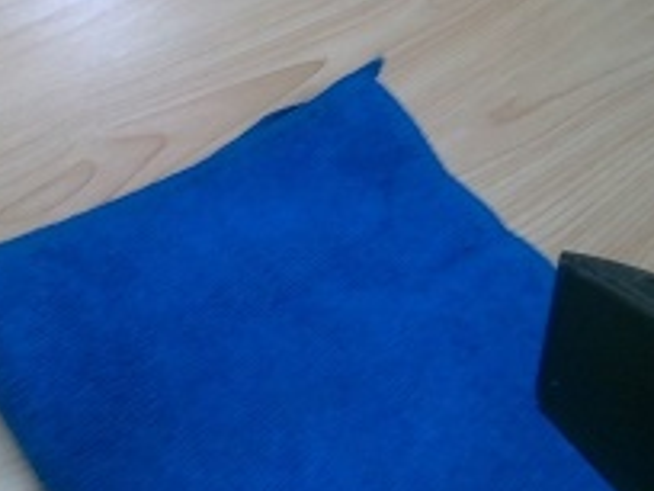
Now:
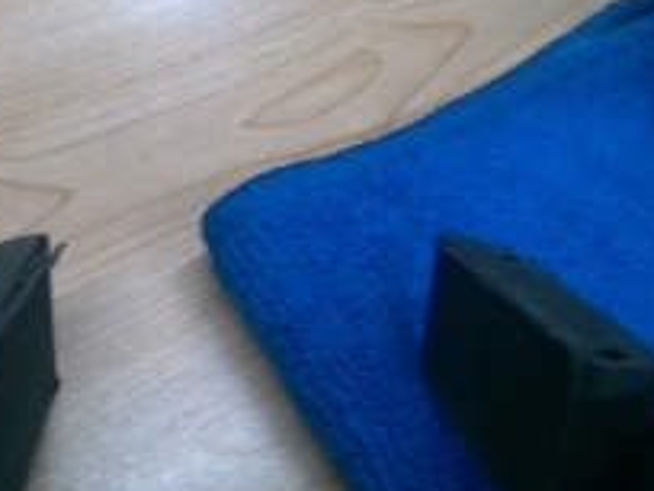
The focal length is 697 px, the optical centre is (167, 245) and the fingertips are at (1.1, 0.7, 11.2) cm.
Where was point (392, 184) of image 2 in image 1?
[69, 251]
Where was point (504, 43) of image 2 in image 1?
[190, 148]
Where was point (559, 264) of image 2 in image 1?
[185, 308]
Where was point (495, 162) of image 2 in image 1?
[156, 233]
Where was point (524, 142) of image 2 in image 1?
[179, 219]
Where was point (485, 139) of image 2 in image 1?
[149, 217]
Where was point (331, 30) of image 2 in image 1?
[63, 147]
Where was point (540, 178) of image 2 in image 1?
[186, 245]
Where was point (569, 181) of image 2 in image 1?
[206, 248]
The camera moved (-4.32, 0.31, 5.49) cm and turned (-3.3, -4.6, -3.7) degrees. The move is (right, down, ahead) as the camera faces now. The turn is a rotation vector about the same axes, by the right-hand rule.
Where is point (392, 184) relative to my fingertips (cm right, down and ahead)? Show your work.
Match in image 1: (69, 251)
Lens distortion: small
Corrected for the turn = (69, 251) rotated by (3.3, 4.6, 3.7) degrees = (127, 206)
Disparity in x = 127 - 392 = -265 px
Pixels from centre = 127 - 167 = -40 px
Depth = (focal length * move right - pixels from centre * move ahead) / disparity = (697 * (-4.32) - (-40) * 5.49) / (-265) = (-3011.04 - (-219.6)) / (-265) = -2791.44 / (-265) = 10.5 cm
Right of the camera = (x - centre x) * depth / focal length = (392 - 167) * 10.5 / 697 = 3.4 cm
Down from the camera = (y - centre y) * depth / focal length = (184 - 245) * 10.5 / 697 = -0.9 cm
Offset = (right, down, depth) - fingertips = (3.4, -0.9, 10.5) - (1.1, 0.7, 11.2) = (2.3, -1.6, -0.7) cm
Between the fingers? maybe
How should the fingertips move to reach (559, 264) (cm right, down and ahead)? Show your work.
Match in image 1: (185, 308)
Lens distortion: small
Corrected for the turn = (185, 308) rotated by (3.3, 4.6, 3.7) degrees = (238, 271)
Disparity in x = 238 - 559 = -321 px
Pixels from centre = 238 - 167 = 71 px
Depth = (focal length * move right - pixels from centre * move ahead) / disparity = (697 * (-4.32) - 71 * 5.49) / (-321) = (-3011.04 - 389.79) / (-321) = -3400.83 / (-321) = 10.6 cm
Right of the camera = (x - centre x) * depth / focal length = (559 - 167) * 10.6 / 697 = 6.0 cm
Down from the camera = (y - centre y) * depth / focal length = (264 - 245) * 10.6 / 697 = 0.3 cm
Offset = (right, down, depth) - fingertips = (6.0, 0.3, 10.6) - (1.1, 0.7, 11.2) = (4.9, -0.4, -0.6) cm
Between the fingers? maybe
